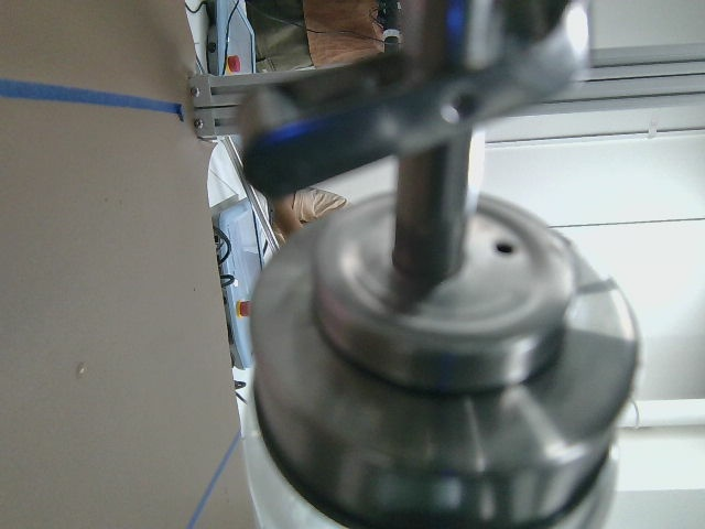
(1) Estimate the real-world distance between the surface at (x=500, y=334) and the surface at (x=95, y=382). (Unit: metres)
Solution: 0.33 m
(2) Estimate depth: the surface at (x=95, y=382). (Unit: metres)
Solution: 0.36 m
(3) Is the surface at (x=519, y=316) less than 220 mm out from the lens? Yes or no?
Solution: yes
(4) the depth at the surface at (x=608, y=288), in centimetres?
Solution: 14 cm
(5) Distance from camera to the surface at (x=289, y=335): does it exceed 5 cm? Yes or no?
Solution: yes
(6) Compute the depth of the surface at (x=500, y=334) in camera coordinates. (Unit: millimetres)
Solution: 113 mm
